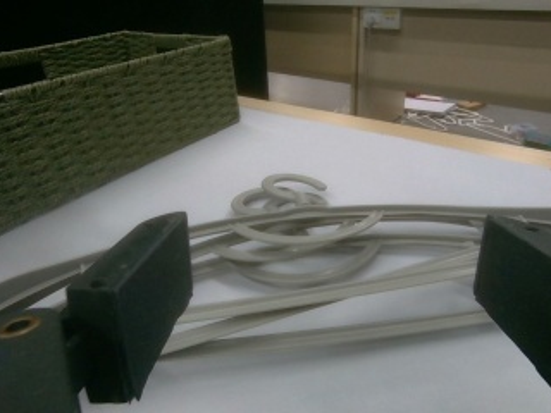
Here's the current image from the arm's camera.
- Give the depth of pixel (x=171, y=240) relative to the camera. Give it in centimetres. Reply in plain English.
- The camera sees pixel (x=171, y=240) at a depth of 9.0 cm.
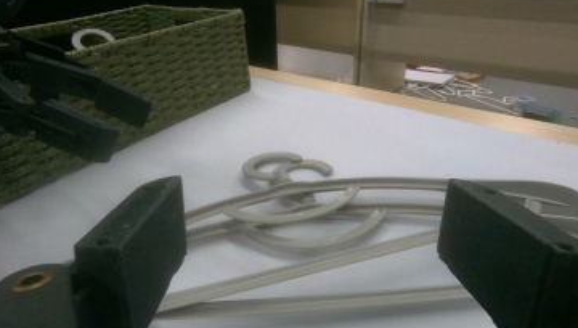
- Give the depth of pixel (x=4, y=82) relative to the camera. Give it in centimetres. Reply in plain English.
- The camera sees pixel (x=4, y=82) at a depth of 19.5 cm.
